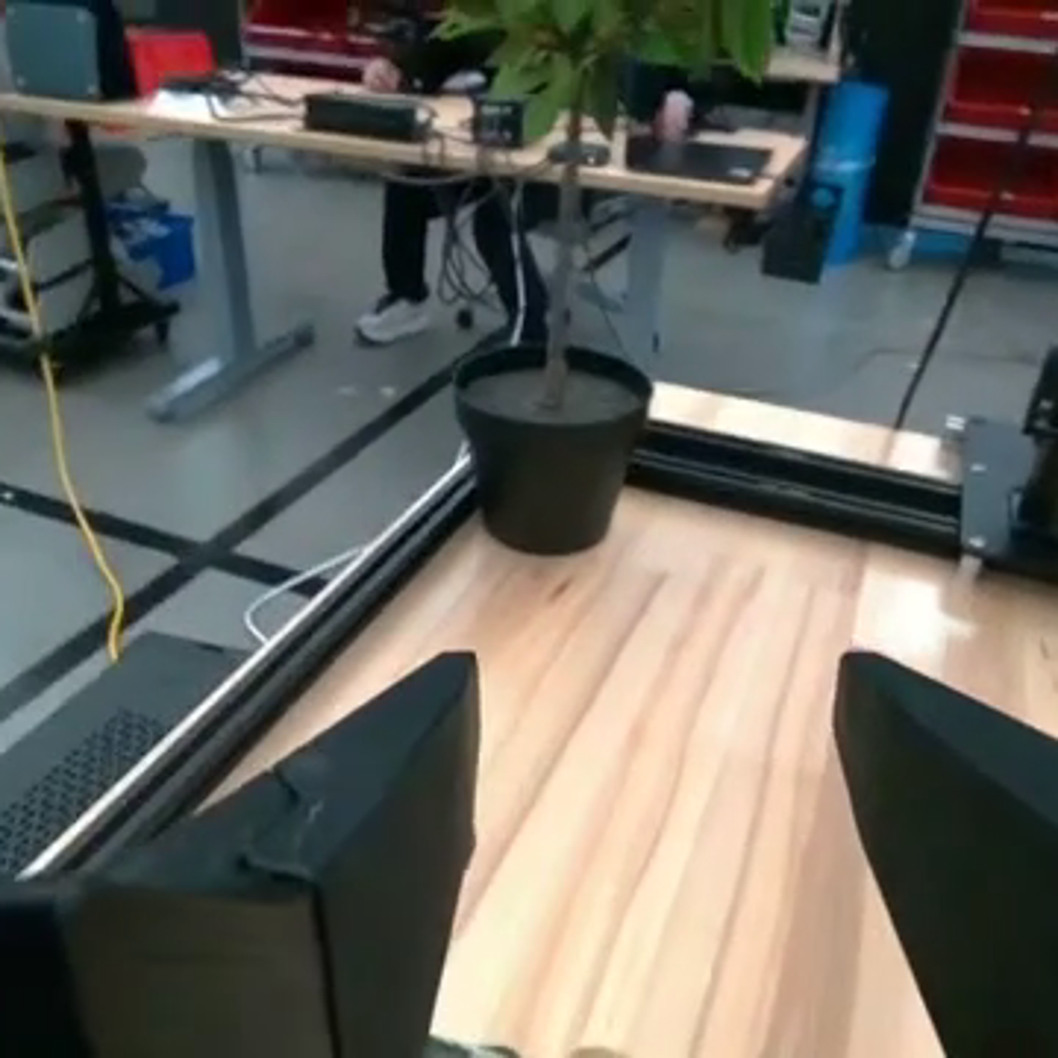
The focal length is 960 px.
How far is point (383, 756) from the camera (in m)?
0.078
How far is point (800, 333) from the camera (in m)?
3.420
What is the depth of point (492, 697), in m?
0.478
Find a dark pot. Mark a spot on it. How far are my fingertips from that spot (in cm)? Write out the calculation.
Where the fingertips would meet: at (666, 704), depth: about 11.0 cm
Dark pot: at (548, 454), depth: about 53.9 cm
Ahead = object depth - fingertip depth = 53.9 - 11.0 = 42.9 cm
Right of the fingertips: about -2.7 cm
Down from the fingertips: about -6.6 cm
Total distance = sqrt(ahead^2 + right^2 + down^2) = sqrt(42.9^2 + (-2.7)^2 + (-6.6)^2) = 43.5 cm
